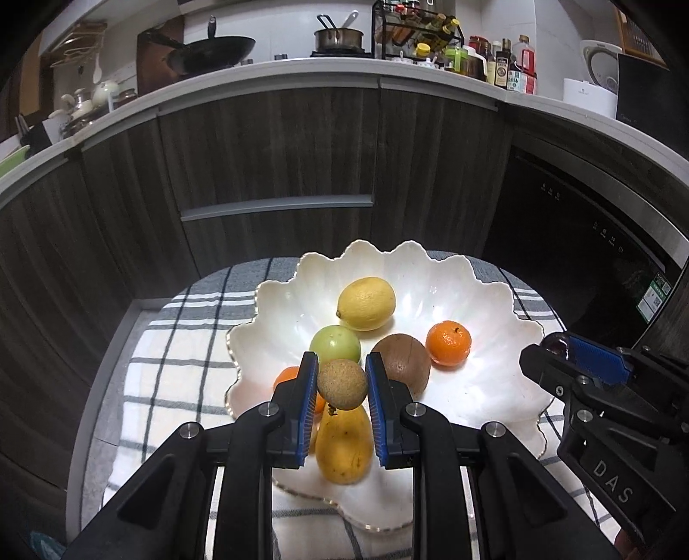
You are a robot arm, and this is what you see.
### Is the small tan round fruit at (342, 384) less than 0.06 m away from where the picture was taken?
no

### between the point at (386, 455) and the checked cloth at (172, 344) which is further from camera
Reply in plain English.
The checked cloth at (172, 344) sits farther back.

### Is the lemon at (366, 303) located more distant from the camera compared to the yellow mango at (344, 448)?
yes

### The point at (301, 274) vs the kiwi at (402, 364): how much deeper into the scene is the first? Reply in plain English.
Something like 0.075 m.

### Please report the distance between the lens and the white scalloped bowl at (495, 301). Reply in plain English.
Somewhere near 0.254 m.

### Quick check: how far is the checked cloth at (172, 344) from the kiwi at (402, 364)? Reply in plain English.
Best guess: 0.263 m.

### Depth estimate for the green fruit at (335, 344), please. Reply in plain English.
Close to 0.222 m.

